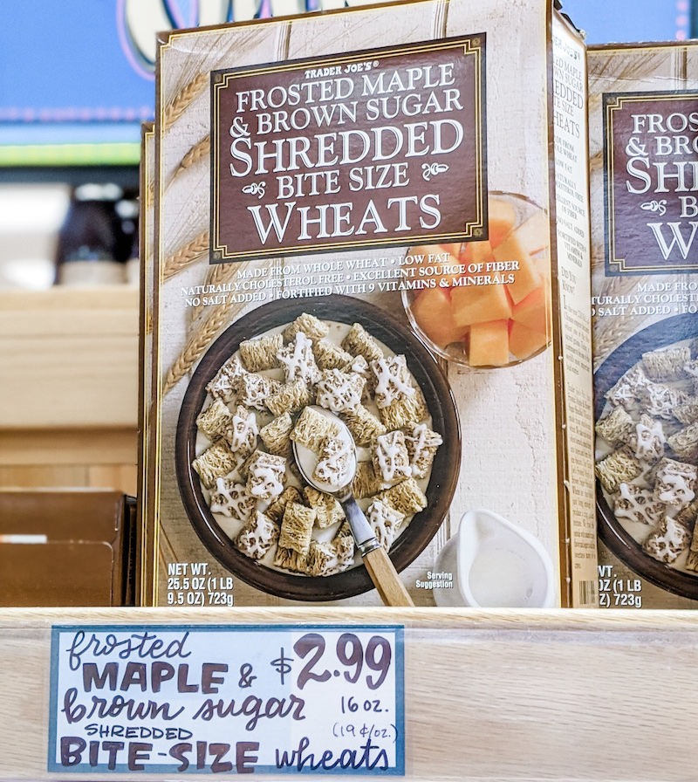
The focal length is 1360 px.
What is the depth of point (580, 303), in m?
0.767
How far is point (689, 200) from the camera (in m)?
0.771
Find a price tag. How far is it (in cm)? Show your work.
Location: (229, 699)
Opposite edges: (51, 699), (401, 699)
Apparent size = 401 - 51 = 350 px
True size ≈ 17.3 cm
Depth = focal length × true size / apparent size = 1360 × 17.3 / 350 = 67.2 cm
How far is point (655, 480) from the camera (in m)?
0.751
